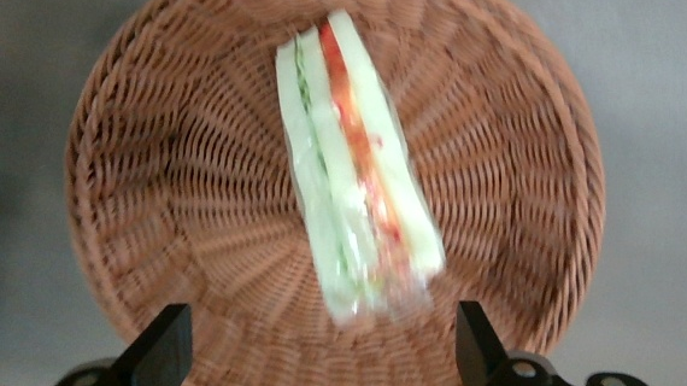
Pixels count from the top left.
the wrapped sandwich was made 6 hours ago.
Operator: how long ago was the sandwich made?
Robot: it was made 6 hours ago.
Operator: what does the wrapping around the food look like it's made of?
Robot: it looks like thin clear plastic.
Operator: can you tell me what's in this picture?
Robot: a sandwich in clear wrapping sits in a round brown woven basket on a grey surface, with two dark gripper fingers at the bottom edge.
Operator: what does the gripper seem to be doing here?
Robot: it looks like it's picking up or putting down a wrapped sandwich in a basket.
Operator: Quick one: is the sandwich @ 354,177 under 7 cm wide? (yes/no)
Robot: Yes
